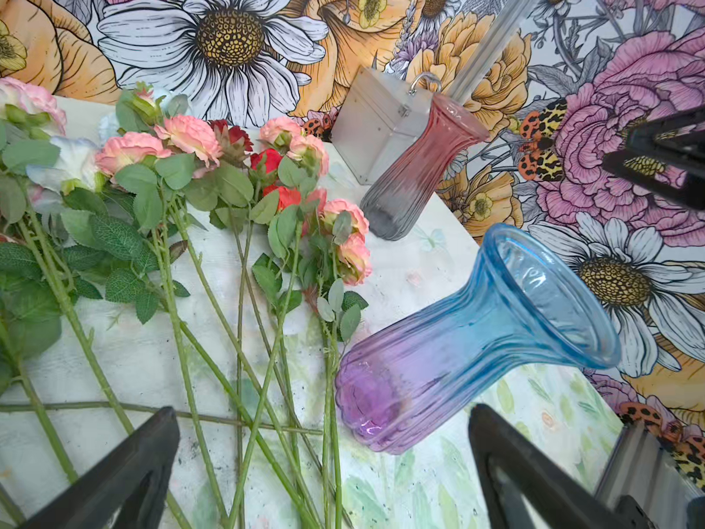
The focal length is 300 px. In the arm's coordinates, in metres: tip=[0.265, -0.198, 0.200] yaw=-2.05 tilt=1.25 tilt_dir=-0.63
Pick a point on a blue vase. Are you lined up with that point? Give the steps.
Blue vase: pixel (462, 338)
Spot straight below the gripper: (219, 495)
Offset right in the image ≈ 0.123 m
Offset up in the image ≈ 0.074 m
Image right, in the arm's axes = (cos(yaw), sin(yaw)) = (cos(-2.05), sin(-2.05)) = (-0.461, -0.887)
Image up, in the arm's axes = (-sin(yaw), cos(yaw)) = (0.887, -0.461)
Move = offset right × image right + offset up × image up = 0.123 × (-0.461, -0.887) + 0.074 × (0.887, -0.461) = (0.009, -0.143) m
Target = tip + move = (0.265, -0.198) + (0.009, -0.143) = (0.274, -0.341) m
Length of the move = √(0.009² + (-0.143)²) = 0.143 m
Lined up (within 0.02 m)? 0.143 ≥ 0.02, so no
